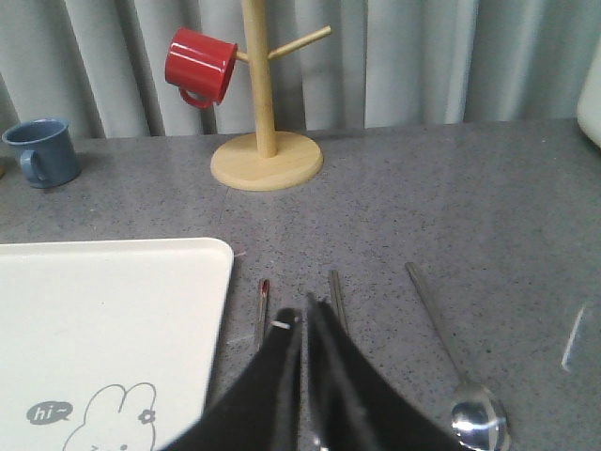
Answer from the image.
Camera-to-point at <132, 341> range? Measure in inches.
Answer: 14.9 in
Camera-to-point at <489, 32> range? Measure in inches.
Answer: 25.5 in
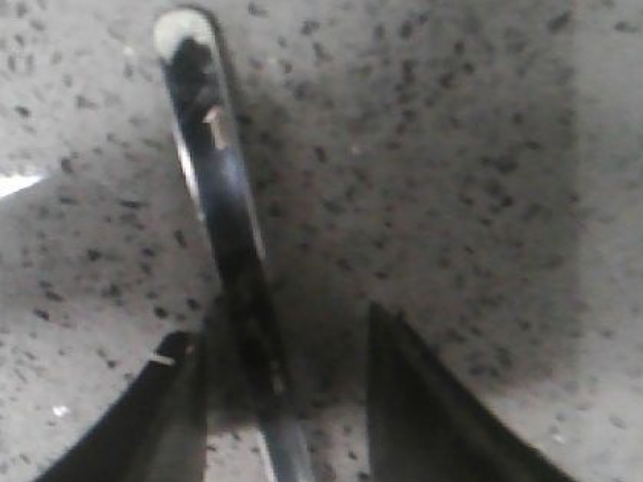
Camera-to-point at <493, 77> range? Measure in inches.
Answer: 4.7 in
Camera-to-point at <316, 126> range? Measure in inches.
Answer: 4.6 in
